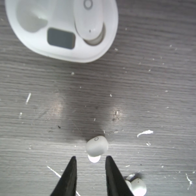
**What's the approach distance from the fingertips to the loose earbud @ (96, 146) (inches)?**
0.5 in.

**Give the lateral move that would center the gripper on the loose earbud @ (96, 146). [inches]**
Right 0.2 in.

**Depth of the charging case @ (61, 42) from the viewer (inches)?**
2.4 in.

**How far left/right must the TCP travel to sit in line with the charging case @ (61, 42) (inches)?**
Left 0.6 in.

